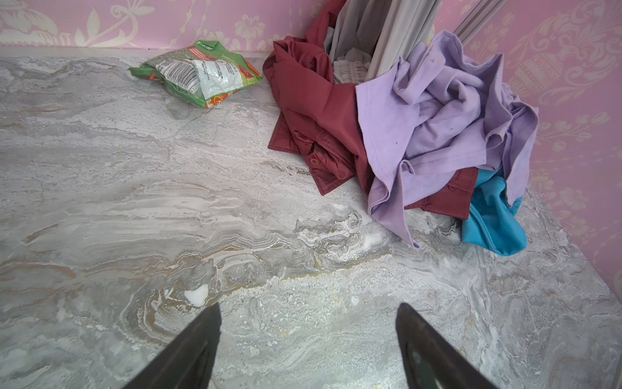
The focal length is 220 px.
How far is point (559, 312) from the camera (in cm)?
38.4
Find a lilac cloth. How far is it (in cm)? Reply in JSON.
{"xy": [443, 119], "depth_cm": 29.6}
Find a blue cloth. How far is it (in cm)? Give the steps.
Location: (491, 227)
Opposite edges: (488, 170), (495, 252)
Size in pixels = √((495 − 488)² + (252 − 170)²) = 82 px
Actual size ≈ 12.7 cm
Depth = focal length × actual size / size in pixels = 220 × 12.7 / 82 = 34.1 cm
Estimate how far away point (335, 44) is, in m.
0.34
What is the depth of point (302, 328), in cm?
23.7
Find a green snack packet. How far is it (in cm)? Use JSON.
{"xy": [201, 73], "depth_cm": 28.5}
